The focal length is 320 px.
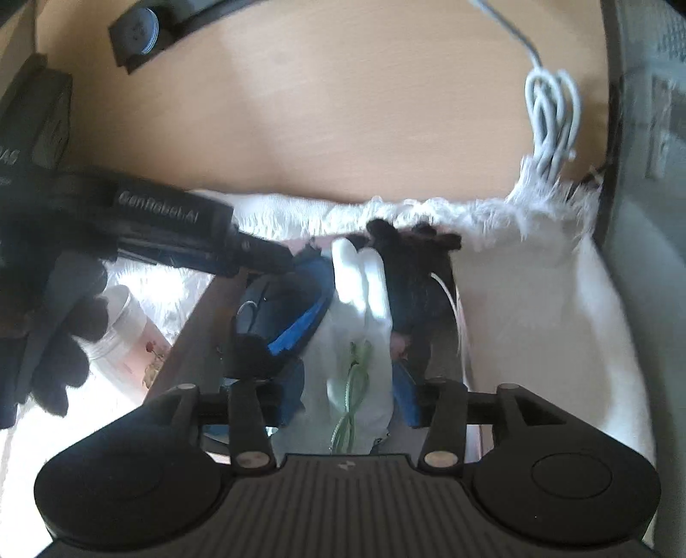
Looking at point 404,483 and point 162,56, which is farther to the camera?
point 162,56

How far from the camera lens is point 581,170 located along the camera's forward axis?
0.676 feet

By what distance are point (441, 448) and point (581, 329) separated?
0.595ft

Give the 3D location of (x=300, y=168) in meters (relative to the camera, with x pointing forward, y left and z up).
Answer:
(0.293, 0.051, 0.128)

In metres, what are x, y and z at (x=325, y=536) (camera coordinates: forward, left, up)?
(0.038, 0.004, -0.036)

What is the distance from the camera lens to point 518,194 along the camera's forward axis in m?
0.211

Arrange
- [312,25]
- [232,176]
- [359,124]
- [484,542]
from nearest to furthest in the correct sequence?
1. [484,542]
2. [312,25]
3. [359,124]
4. [232,176]

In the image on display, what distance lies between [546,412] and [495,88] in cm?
23.9

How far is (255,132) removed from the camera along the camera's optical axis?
0.897 feet

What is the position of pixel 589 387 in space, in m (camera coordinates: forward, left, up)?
(0.152, -0.148, -0.056)

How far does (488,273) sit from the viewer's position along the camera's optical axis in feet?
0.768

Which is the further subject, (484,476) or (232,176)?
(232,176)

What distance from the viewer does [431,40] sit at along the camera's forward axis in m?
0.179

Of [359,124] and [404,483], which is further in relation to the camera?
[359,124]

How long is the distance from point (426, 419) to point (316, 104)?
10.37 inches

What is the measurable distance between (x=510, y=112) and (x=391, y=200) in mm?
142

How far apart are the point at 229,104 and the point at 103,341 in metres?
0.239

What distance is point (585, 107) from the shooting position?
0.568ft

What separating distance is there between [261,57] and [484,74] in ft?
0.613

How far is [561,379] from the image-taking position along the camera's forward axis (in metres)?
0.170

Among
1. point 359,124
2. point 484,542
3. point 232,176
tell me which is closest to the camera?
point 484,542

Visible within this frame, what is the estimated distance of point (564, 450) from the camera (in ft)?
0.170

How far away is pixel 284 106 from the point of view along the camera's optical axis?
0.814 ft
